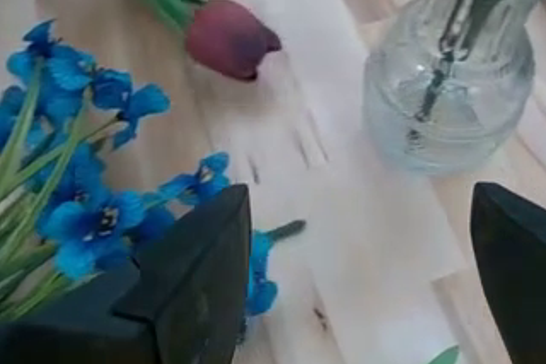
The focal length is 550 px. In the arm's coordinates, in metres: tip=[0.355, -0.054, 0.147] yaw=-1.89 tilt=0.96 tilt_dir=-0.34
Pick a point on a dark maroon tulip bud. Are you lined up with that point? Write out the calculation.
Dark maroon tulip bud: pixel (231, 38)
Going straight down, the gripper lands at: (325, 358)
Offset right in the image ≈ -0.047 m
Offset up in the image ≈ 0.140 m
Image right, in the arm's axes = (cos(yaw), sin(yaw)) = (cos(-1.89), sin(-1.89)) = (-0.314, -0.949)
Image up, in the arm's axes = (-sin(yaw), cos(yaw)) = (0.949, -0.314)
Move = offset right · image right + offset up · image up = -0.047 · (-0.314, -0.949) + 0.140 · (0.949, -0.314) = (0.148, 0.001) m
Goal = tip + move = (0.355, -0.054) + (0.148, 0.001) = (0.503, -0.053) m
Distance to move = √(0.148² + 0.001²) = 0.148 m
Lined up (within 0.02 m)? 0.148 ≥ 0.02, so no
